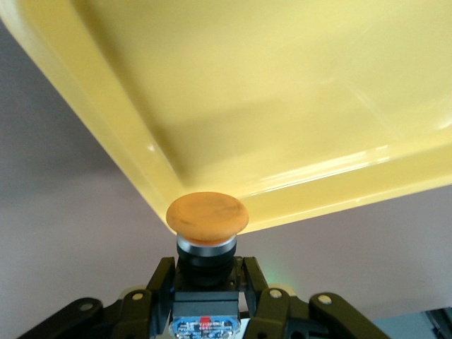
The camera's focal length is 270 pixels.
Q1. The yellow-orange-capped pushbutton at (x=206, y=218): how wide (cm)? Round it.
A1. 4 cm

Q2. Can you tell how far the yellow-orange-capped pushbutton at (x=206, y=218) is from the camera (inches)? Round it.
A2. 5 in

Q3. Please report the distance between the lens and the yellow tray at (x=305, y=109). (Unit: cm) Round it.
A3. 22 cm

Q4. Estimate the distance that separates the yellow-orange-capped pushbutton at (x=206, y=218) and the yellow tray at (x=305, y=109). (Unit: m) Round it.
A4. 0.14 m

